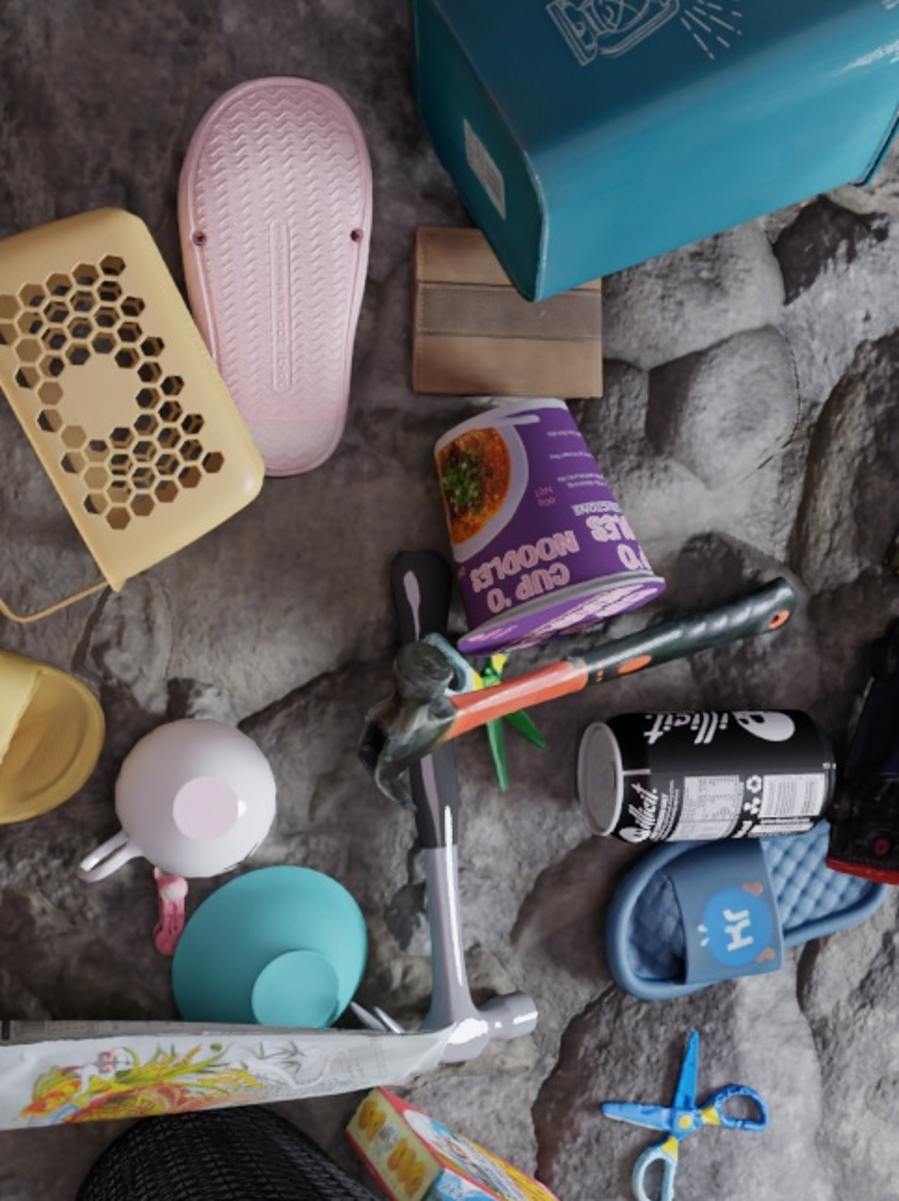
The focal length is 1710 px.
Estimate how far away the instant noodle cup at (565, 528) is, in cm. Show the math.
Edge pixels: (469, 417), (576, 632)
True span: about 13.9 cm
Span in the image = sqrt((576 - 469)^2 + (632 - 417)^2) = 240 px
Distance = focal length * true span / span in the image = 1710 * 13.9 / 240 = 99.0 cm
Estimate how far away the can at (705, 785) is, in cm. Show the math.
Edge pixels: (576, 777), (835, 769)
True span: about 16.2 cm
Span in the image = sqrt((835 - 576)^2 + (777 - 769)^2) = 259 px
Distance = focal length * true span / span in the image = 1710 * 16.2 / 259 = 107.0 cm
